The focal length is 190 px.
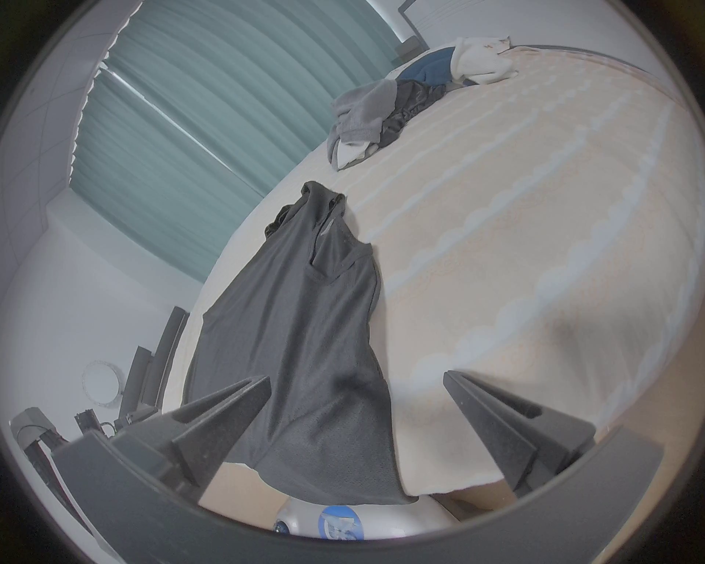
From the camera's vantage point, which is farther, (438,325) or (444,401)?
(438,325)

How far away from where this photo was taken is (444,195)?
0.540 feet

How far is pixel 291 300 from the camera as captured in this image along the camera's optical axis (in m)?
0.234

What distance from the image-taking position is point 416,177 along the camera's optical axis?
0.680 ft

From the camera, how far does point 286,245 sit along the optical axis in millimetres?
332

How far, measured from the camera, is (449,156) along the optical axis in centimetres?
18.9

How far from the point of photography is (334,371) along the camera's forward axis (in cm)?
13.6

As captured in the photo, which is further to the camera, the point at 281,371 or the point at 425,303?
the point at 281,371

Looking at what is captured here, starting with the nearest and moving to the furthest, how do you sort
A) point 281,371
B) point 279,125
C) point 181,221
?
point 281,371 → point 279,125 → point 181,221

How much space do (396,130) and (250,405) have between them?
467 mm

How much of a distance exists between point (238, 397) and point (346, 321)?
0.334 feet

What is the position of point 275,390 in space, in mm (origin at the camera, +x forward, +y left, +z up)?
(158, 72, -103)

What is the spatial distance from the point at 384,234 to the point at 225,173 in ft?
5.984

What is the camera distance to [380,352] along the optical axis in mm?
128

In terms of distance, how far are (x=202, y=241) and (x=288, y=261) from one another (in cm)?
218.1

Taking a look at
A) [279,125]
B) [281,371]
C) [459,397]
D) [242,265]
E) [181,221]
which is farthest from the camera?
[181,221]

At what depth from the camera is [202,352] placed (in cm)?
39.1

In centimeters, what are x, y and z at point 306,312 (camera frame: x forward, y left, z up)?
(19.8, 4.9, -3.3)

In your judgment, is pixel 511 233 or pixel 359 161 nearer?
pixel 511 233

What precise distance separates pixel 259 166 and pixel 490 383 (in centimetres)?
183.5

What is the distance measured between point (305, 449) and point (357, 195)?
1.011ft

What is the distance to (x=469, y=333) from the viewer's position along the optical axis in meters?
0.097

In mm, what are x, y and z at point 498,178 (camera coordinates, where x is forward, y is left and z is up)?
(132, -132, 93)
